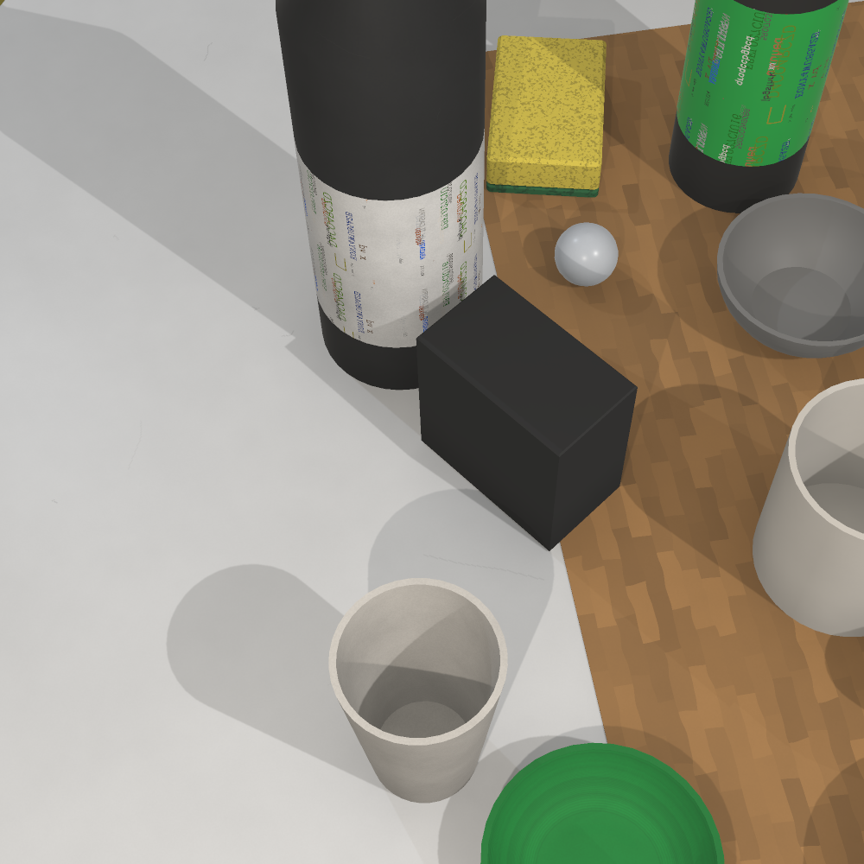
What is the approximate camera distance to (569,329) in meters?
0.81

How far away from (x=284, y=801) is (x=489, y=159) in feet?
1.23

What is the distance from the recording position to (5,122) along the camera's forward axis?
89.7 centimetres

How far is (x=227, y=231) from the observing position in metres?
0.85

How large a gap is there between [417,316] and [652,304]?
152 millimetres

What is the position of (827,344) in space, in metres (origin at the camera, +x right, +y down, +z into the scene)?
(0.201, -0.045, 0.753)

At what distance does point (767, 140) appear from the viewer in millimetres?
796

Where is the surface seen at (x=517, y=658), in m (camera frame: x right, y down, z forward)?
(0.041, 0.109, 0.709)

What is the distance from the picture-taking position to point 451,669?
2.173ft

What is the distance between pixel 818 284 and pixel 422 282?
0.24 m

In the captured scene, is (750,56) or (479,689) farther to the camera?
(750,56)

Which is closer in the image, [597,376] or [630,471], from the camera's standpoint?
[597,376]

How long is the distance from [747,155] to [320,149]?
0.28m

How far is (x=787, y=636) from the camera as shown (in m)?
0.71

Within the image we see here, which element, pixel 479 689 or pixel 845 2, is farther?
pixel 845 2

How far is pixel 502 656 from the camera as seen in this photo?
1.949 ft

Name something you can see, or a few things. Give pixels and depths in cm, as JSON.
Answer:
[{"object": "sponge", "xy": [547, 117], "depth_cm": 85.0}, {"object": "box", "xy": [523, 410], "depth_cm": 67.0}]

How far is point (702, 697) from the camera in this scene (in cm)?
69.7
